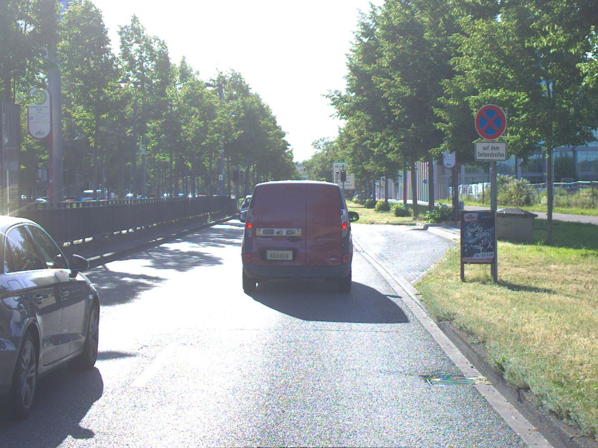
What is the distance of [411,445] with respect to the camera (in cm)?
817

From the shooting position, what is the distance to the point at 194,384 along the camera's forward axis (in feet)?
35.2

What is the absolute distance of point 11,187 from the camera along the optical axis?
70.7 ft

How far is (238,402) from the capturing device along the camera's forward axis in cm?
975

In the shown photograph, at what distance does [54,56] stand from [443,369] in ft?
48.1

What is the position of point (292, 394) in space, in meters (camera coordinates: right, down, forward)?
(-0.05, 1.36, 10.25)

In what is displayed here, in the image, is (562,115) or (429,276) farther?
(562,115)

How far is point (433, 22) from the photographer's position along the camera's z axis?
51796mm

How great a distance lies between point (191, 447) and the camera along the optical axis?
814cm

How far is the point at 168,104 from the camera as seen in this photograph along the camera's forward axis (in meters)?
43.5

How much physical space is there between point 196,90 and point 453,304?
38032 millimetres

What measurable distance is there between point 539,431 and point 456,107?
4510cm

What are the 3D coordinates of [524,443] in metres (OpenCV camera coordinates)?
(1.45, 1.40, 8.21)

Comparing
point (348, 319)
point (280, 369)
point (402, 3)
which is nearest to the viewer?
point (280, 369)

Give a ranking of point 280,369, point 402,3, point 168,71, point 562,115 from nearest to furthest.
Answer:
point 280,369, point 562,115, point 168,71, point 402,3

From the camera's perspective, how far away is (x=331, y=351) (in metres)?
12.9

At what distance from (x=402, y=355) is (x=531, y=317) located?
2.11 metres

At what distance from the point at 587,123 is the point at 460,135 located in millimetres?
11479

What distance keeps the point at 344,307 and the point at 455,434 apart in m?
9.18

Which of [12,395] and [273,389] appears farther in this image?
[273,389]

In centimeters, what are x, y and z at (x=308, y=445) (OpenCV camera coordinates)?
(6, 139, 810)

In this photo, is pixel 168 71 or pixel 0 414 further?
pixel 168 71

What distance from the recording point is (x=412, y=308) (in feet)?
57.8
